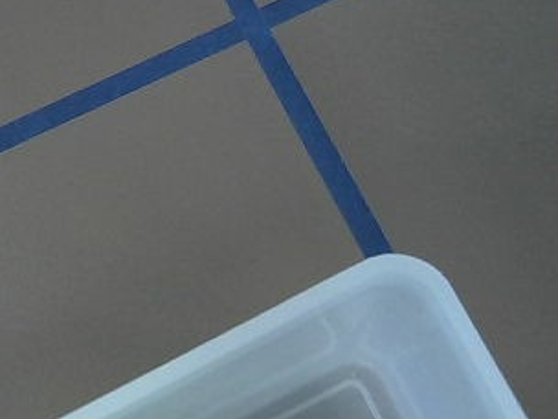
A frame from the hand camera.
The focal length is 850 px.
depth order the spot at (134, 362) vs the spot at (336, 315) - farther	spot at (134, 362)
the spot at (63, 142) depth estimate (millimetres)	317
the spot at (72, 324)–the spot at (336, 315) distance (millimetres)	117
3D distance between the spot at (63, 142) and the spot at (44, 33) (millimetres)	48
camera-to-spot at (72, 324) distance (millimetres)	297
